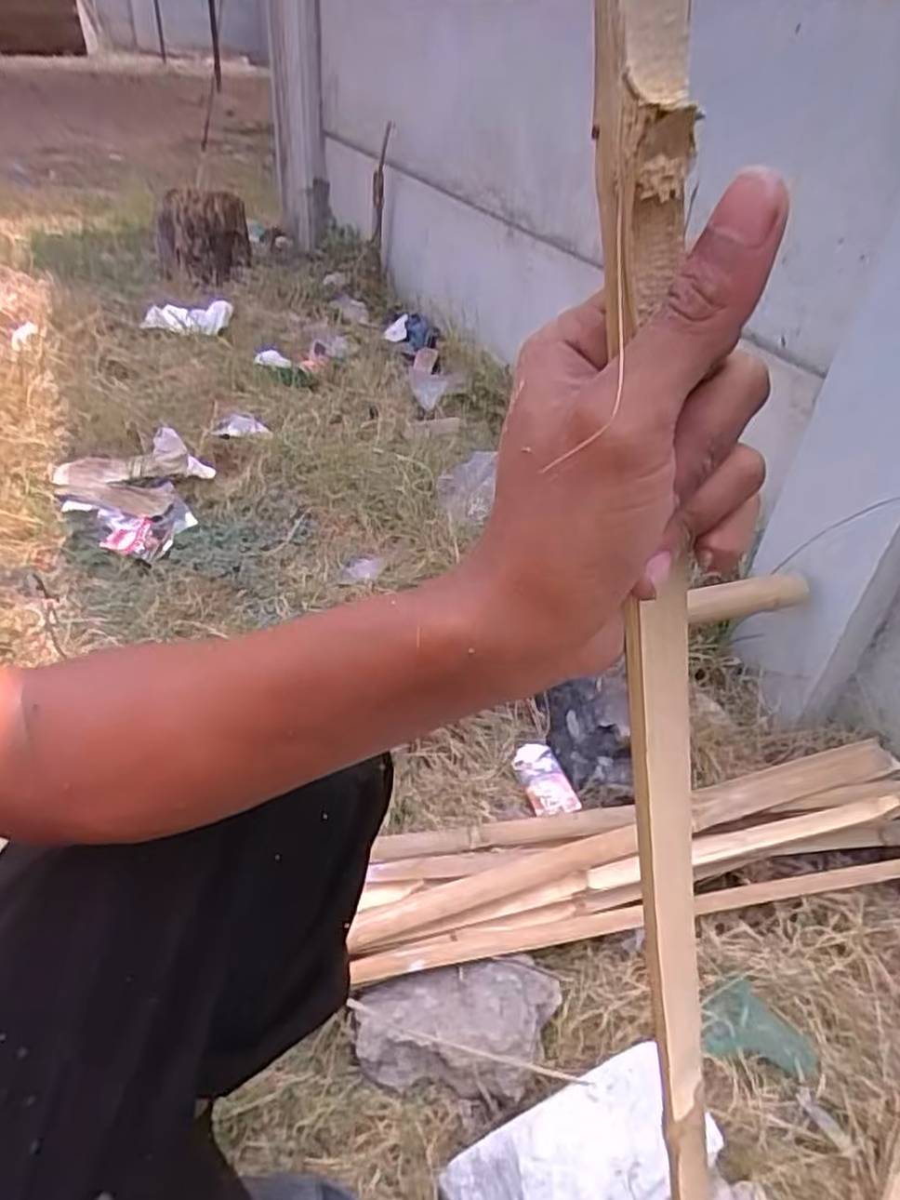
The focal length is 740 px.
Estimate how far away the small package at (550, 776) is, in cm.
88.6
